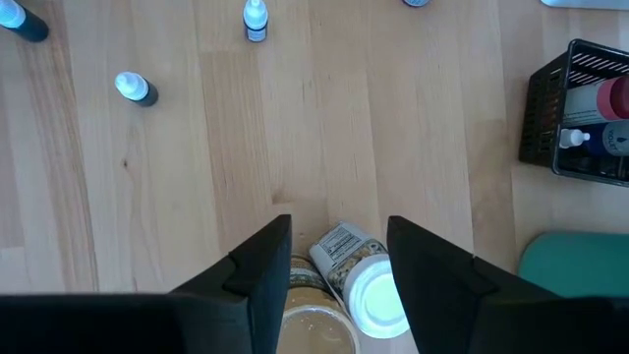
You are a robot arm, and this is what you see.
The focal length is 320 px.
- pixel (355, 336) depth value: 0.170m.
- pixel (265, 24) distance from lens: 0.245m.
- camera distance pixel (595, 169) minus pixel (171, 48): 0.053m.
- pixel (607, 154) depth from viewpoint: 0.303m.
